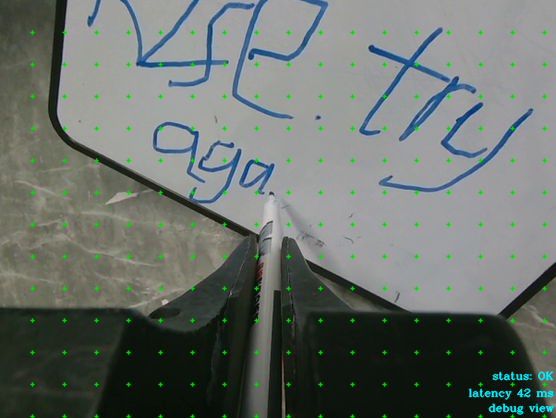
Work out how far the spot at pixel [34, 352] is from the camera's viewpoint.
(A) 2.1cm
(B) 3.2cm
B
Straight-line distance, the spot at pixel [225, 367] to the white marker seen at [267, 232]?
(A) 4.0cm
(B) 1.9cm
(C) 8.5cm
C
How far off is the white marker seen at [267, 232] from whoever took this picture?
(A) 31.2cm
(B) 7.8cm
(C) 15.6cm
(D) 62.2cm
C
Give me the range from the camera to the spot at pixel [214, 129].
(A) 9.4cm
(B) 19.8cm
B
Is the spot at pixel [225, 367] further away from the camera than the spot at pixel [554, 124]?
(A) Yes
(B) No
B
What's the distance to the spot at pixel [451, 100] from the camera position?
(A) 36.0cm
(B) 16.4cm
B
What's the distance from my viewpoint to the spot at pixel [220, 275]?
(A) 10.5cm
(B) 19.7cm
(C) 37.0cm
A
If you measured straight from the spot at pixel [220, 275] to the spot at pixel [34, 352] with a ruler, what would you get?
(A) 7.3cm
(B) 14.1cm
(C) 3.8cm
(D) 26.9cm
A
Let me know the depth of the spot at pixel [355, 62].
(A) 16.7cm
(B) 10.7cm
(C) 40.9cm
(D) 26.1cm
A
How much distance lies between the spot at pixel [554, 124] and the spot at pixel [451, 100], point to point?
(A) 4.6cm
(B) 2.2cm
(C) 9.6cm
A
